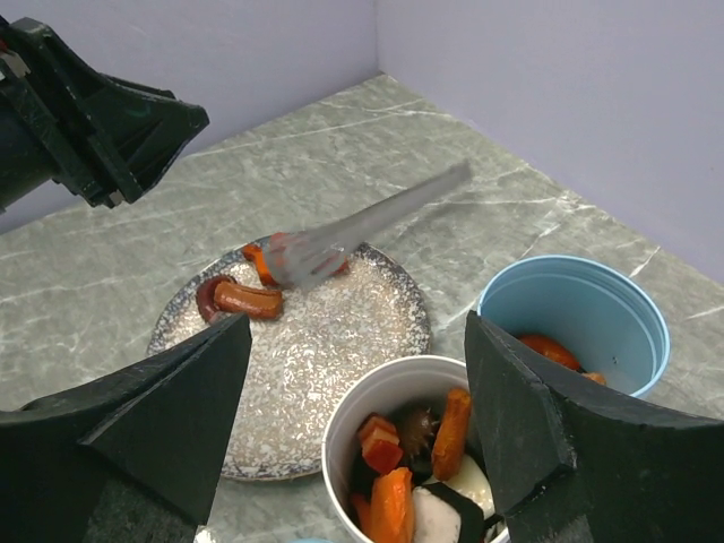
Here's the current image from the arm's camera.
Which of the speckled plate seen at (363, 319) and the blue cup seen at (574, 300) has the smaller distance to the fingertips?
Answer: blue cup
